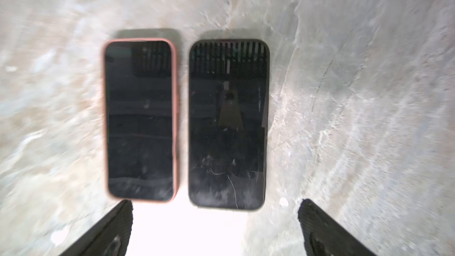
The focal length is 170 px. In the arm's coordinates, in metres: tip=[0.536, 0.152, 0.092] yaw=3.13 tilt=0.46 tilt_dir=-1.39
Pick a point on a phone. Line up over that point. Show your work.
Phone: pixel (139, 62)
Where the gripper would land: (219, 165)
Offset right in the image ≈ -0.076 m
Offset up in the image ≈ 0.091 m
Image right, in the arm's axes = (cos(yaw), sin(yaw)) = (cos(3.13), sin(3.13)) = (-1.000, 0.012)
Image up, in the arm's axes = (-sin(yaw), cos(yaw)) = (-0.012, -1.000)
Move = offset right × image right + offset up × image up = -0.076 × (-1.000, 0.012) + 0.091 × (-0.012, -1.000) = (0.075, -0.092) m
Target = tip + move = (0.536, 0.152) + (0.075, -0.092) = (0.611, 0.060) m
Length of the move = √(0.075² + (-0.092)²) = 0.119 m
Lined up before the move (within 0.02 m)? 0.119 ≥ 0.02, so no
